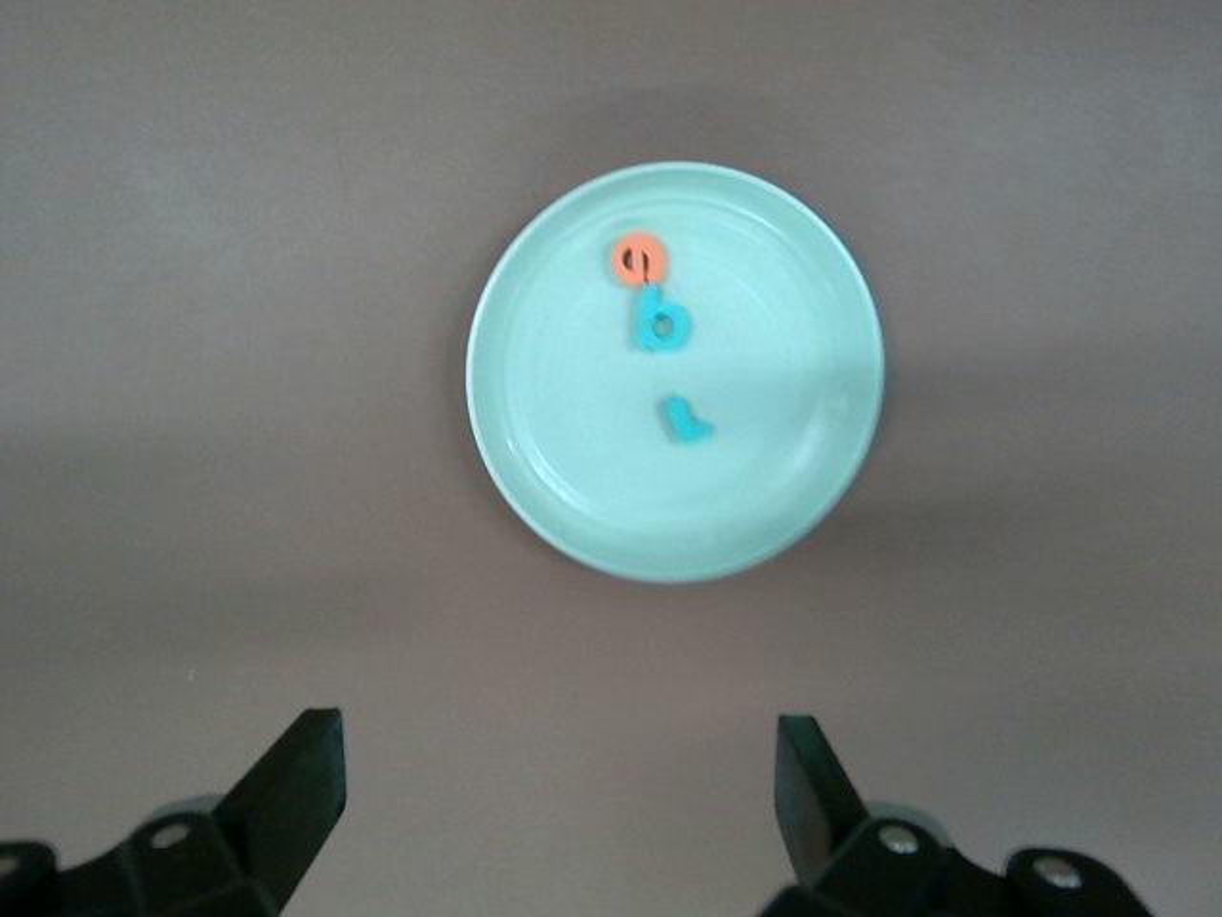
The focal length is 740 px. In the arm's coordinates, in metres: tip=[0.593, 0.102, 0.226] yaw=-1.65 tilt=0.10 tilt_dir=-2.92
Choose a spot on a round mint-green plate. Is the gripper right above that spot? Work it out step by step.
Round mint-green plate: at (778, 363)
Going straight down, the gripper lands at: (577, 489)
Gap right in the picture ≈ 0.102 m
Gap up in the picture ≈ 0.062 m
Picture right, in the arm's axes = (cos(yaw), sin(yaw)) = (cos(-1.65), sin(-1.65)) = (-0.079, -0.997)
Picture up, in the arm's axes = (-sin(yaw), cos(yaw)) = (0.997, -0.079)
Move = gap right × picture right + gap up × picture up = 0.102 × (-0.079, -0.997) + 0.062 × (0.997, -0.079) = (0.054, -0.107) m
Goal = tip + move = (0.593, 0.102) + (0.054, -0.107) = (0.647, -0.005) m
Length of the move = √(0.054² + (-0.107)²) = 0.120 m
Lined up (within 0.02 m)? 0.120 ≥ 0.02, so no
